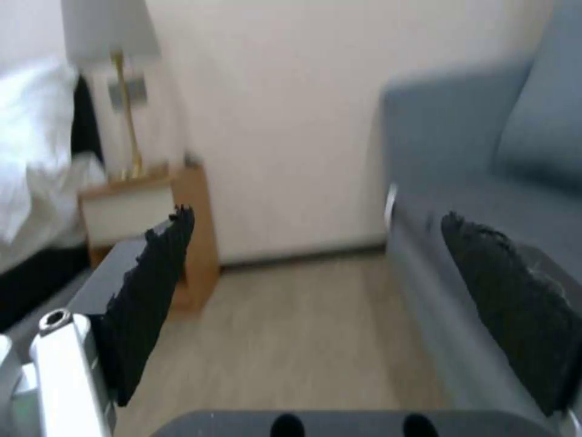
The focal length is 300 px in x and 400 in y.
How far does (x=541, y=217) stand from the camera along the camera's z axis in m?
0.640

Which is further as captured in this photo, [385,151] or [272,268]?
[272,268]

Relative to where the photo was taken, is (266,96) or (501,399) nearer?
(501,399)

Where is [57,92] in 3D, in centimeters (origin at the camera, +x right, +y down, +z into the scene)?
(-100.0, -41.0, 125.3)

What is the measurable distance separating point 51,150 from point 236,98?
747 millimetres

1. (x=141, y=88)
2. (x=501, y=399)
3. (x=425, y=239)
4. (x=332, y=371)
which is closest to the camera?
(x=501, y=399)

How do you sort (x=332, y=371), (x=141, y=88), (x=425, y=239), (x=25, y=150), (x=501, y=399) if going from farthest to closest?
1. (x=141, y=88)
2. (x=25, y=150)
3. (x=332, y=371)
4. (x=425, y=239)
5. (x=501, y=399)

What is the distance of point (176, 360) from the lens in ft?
3.254

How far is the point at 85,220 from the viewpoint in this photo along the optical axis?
3.714ft

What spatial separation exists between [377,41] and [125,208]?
1135 mm

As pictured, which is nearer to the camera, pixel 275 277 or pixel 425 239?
pixel 425 239

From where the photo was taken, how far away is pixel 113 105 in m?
1.381

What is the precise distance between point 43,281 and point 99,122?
64.5 cm

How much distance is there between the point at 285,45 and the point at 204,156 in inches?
20.88

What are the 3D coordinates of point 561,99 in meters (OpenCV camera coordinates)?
(0.754, -0.252, 0.816)

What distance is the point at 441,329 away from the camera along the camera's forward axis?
0.648 meters

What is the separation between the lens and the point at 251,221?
1.436 meters

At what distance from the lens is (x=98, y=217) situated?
112.5cm

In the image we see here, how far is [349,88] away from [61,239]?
122.6 cm

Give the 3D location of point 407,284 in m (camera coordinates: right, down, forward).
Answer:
(0.364, 0.152, 0.920)

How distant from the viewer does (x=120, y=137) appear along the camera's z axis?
1.409 metres

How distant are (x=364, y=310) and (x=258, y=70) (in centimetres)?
88.3

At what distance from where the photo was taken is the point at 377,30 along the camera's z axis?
1229mm
